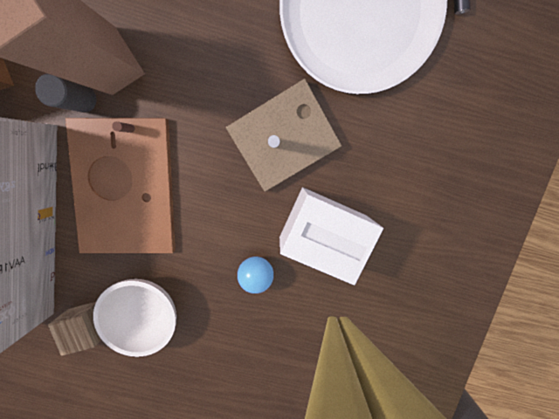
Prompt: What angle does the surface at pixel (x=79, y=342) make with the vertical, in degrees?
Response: approx. 90 deg

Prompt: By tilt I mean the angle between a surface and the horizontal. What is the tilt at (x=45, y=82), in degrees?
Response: approx. 0 deg

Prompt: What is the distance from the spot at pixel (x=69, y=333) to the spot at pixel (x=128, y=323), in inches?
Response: approx. 2 in

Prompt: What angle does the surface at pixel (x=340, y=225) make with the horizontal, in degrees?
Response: approx. 0 deg

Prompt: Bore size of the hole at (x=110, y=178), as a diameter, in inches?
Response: approx. 2 in

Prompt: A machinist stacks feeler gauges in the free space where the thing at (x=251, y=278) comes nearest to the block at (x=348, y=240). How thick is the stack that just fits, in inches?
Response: approx. 1 in

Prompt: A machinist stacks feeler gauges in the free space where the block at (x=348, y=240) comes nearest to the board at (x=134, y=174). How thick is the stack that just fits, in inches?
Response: approx. 5 in

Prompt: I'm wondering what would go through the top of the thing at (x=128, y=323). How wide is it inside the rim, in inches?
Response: approx. 3 in

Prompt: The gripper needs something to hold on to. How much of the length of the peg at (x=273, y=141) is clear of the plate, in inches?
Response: approx. 2 in

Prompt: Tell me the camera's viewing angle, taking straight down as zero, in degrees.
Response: approx. 10 deg

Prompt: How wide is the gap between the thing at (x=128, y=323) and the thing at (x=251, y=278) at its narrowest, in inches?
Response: approx. 3 in

